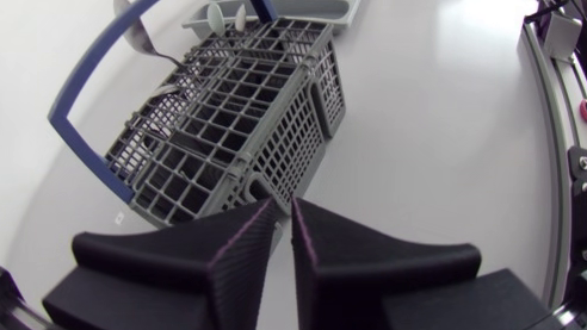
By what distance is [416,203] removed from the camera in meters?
0.240

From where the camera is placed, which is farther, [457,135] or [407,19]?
[407,19]

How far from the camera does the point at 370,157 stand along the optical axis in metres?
0.279

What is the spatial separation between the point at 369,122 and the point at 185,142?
0.669ft

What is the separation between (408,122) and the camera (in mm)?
286

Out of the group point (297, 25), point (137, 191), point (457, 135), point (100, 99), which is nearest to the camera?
point (137, 191)

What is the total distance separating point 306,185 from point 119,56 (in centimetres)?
65.3

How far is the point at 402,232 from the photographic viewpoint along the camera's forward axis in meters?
0.230

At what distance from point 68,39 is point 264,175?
0.647 metres

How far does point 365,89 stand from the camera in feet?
1.077

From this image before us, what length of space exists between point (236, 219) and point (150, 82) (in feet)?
1.794

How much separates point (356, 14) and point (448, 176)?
0.343 metres

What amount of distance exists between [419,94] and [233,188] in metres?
0.253

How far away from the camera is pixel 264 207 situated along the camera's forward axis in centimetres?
9.4

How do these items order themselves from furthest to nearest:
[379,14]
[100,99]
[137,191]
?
[100,99] → [379,14] → [137,191]

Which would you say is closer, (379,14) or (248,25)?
(248,25)

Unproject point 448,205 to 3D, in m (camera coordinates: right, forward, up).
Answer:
(0.147, 0.228, -0.043)

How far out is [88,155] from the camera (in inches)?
5.49

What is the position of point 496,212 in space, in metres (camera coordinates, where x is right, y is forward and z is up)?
(0.196, 0.206, -0.053)

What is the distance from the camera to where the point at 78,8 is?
16.58 inches

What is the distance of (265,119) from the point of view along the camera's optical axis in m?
0.188

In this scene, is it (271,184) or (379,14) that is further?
(379,14)

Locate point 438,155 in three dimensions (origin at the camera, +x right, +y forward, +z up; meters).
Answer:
(0.152, 0.256, 0.007)
